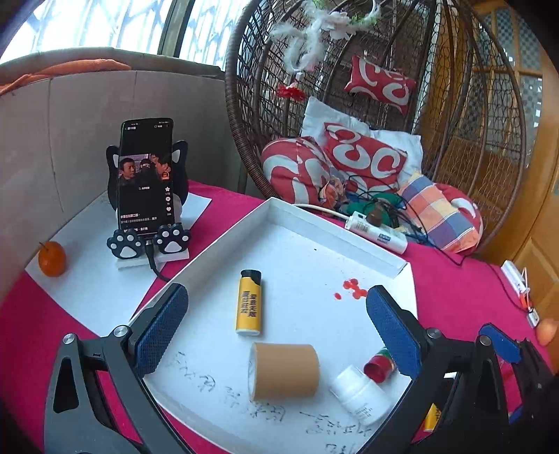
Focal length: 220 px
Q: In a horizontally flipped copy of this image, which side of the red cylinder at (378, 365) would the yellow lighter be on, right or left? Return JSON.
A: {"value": "right"}
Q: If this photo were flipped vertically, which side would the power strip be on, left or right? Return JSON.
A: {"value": "right"}
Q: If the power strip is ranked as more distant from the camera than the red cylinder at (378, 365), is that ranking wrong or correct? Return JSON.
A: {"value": "correct"}
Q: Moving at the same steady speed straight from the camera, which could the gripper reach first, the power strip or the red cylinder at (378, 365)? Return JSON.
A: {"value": "the red cylinder"}
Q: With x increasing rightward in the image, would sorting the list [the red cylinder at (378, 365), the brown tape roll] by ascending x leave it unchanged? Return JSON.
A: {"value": "no"}
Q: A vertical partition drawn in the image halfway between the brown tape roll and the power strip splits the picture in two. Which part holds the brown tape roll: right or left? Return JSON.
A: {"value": "left"}
